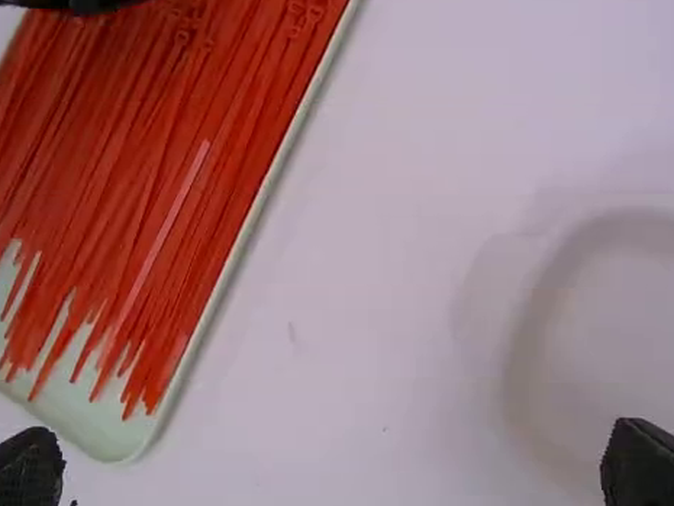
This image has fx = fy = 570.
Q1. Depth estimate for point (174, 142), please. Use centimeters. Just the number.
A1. 37.6

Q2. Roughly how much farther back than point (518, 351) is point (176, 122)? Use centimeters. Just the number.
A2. 10.7

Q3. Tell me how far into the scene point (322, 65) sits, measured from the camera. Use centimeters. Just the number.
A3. 34.9

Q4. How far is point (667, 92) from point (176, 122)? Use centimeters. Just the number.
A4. 29.3

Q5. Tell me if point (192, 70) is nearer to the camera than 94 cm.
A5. Yep

